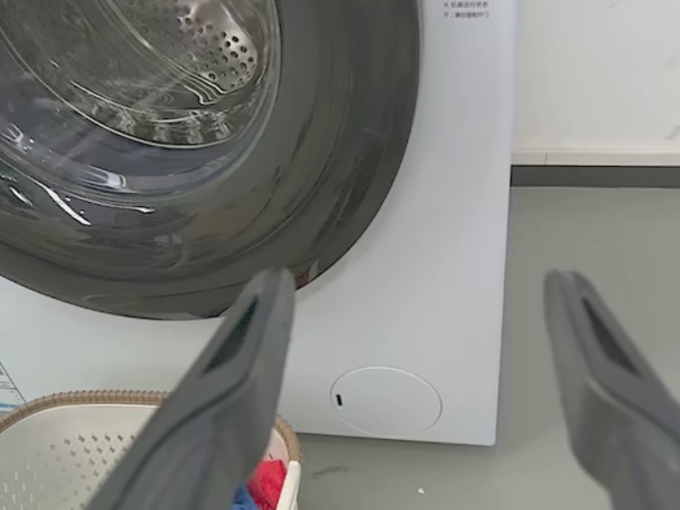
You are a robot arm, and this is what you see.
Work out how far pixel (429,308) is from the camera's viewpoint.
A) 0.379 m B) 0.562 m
B

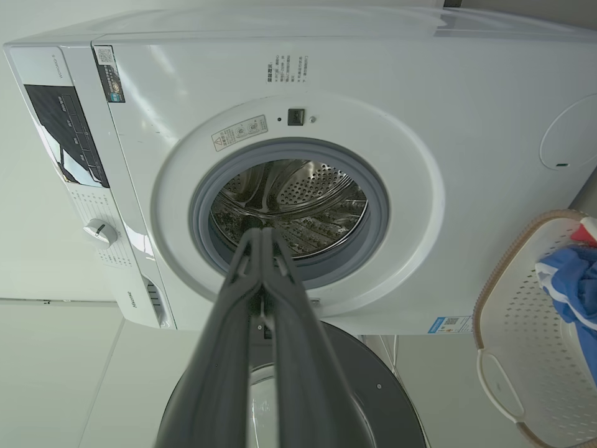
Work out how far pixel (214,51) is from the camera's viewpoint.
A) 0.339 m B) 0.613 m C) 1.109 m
A

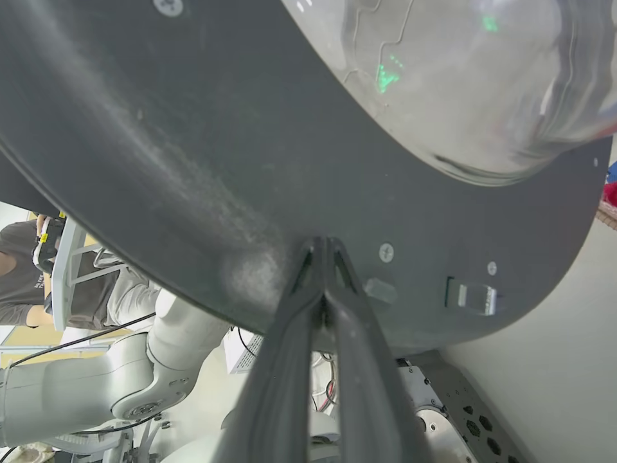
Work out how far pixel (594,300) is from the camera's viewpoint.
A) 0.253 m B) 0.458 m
B

